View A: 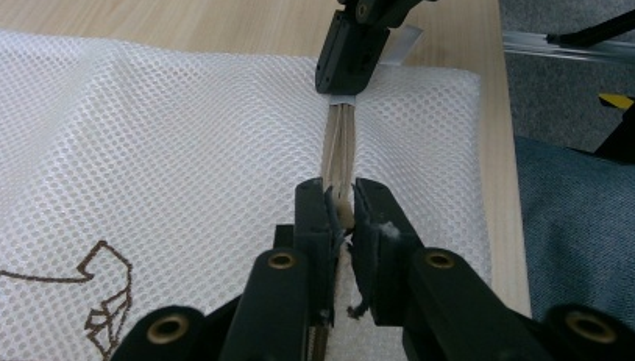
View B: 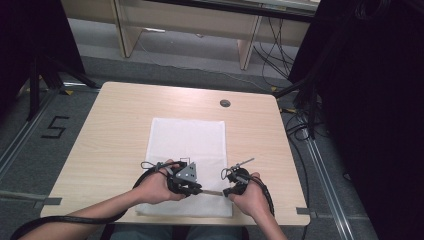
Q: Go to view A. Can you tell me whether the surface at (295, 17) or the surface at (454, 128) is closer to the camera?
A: The surface at (454, 128)
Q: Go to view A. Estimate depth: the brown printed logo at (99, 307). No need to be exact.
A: Around 13 cm
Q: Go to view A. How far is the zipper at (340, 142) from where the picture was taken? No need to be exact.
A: Around 17 cm
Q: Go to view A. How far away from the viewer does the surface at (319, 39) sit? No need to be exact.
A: Around 21 cm
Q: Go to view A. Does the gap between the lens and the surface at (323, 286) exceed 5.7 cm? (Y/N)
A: Y
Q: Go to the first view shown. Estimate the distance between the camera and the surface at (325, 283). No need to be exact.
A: Around 8 cm
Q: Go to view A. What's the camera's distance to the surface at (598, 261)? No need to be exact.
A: Around 18 cm
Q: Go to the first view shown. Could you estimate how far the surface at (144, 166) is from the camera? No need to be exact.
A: Around 16 cm
